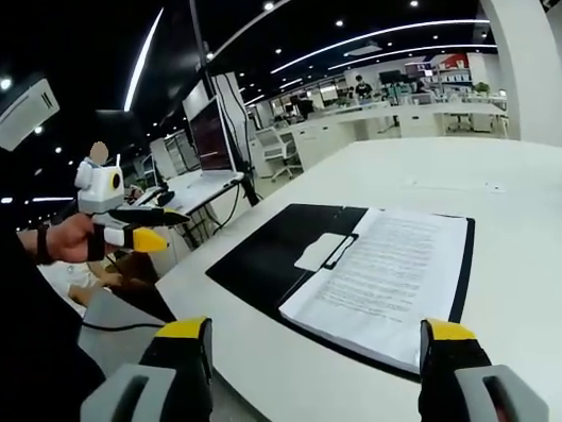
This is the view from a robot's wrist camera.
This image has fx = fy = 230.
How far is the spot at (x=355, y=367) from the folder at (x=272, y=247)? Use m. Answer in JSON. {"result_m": 0.324}
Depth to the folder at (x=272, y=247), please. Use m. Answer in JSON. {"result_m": 0.488}
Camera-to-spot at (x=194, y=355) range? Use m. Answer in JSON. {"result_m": 0.102}
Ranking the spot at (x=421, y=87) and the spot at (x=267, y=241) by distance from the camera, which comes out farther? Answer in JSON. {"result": "spot at (x=421, y=87)"}
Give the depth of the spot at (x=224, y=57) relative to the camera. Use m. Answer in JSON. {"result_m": 3.785}
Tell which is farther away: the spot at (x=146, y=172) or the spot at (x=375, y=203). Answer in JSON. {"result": "spot at (x=146, y=172)"}
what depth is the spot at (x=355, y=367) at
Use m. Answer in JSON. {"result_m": 0.192}
